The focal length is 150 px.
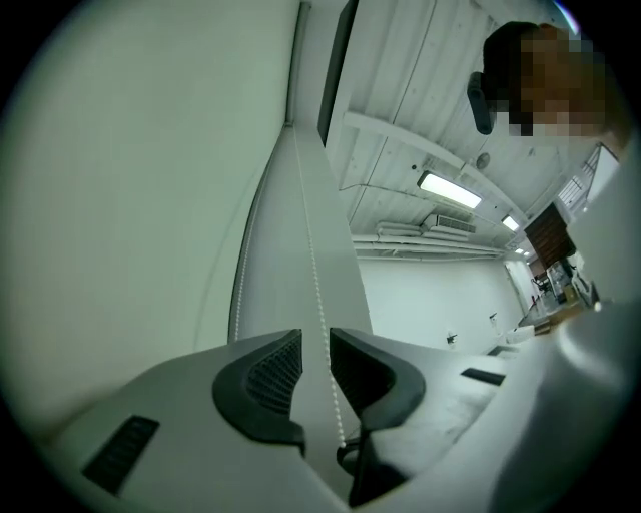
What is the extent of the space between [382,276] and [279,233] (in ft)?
6.959

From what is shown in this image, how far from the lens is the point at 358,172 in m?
1.411

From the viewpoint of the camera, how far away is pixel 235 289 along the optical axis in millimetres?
236

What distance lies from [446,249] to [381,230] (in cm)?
148.5

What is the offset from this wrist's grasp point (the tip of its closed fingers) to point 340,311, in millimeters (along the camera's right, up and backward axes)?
(24, -41, -135)

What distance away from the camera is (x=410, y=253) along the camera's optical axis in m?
2.351

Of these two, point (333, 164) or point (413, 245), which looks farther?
point (413, 245)

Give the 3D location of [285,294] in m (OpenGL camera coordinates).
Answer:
(-0.060, -0.066, -0.248)

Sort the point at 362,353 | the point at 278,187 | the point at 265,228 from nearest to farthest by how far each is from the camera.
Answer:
the point at 362,353
the point at 265,228
the point at 278,187

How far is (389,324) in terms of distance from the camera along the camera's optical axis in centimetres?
178.6

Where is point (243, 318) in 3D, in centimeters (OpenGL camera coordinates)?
(-12.3, -10.0, -21.5)

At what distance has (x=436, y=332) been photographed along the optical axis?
1.768 metres

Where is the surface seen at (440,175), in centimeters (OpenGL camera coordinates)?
(118.3, 79.2, -116.9)

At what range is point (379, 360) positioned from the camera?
0.200ft

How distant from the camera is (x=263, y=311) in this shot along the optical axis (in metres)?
0.227

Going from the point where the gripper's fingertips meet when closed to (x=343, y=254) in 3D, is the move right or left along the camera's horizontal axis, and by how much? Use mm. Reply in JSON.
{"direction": "right", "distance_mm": 37}

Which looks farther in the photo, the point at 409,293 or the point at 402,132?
the point at 409,293

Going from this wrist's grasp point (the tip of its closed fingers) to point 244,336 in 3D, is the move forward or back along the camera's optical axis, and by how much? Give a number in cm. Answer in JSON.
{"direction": "forward", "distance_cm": 9.0}

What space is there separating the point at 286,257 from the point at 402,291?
7.369 ft

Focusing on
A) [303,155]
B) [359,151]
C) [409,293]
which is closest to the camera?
[303,155]

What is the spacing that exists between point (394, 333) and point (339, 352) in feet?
6.915

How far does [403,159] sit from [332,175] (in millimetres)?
1351

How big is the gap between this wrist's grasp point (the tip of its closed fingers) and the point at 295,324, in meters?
0.137

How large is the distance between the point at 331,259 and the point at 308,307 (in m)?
0.104

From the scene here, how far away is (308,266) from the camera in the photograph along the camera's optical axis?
0.928 ft

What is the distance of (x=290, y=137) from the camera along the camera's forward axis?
63.8cm

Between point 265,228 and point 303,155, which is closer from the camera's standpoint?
point 265,228
